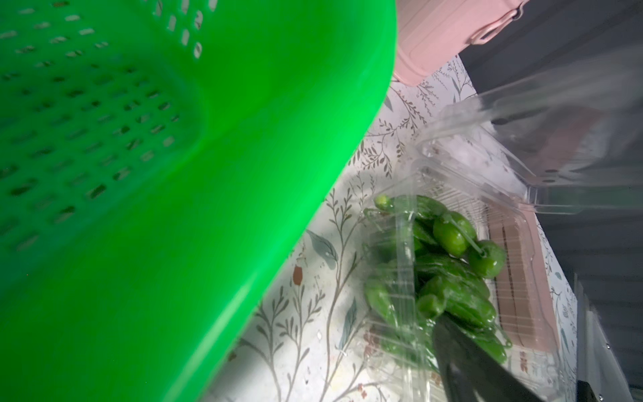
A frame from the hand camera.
Prompt: Would pulling the pink case @ (438, 25) to the left bring it closer to the centre of the photo?
Response: Yes.

Prompt: Is the part of the green basket @ (186, 118) lost if only the left half of the frame is kept?
Response: No.

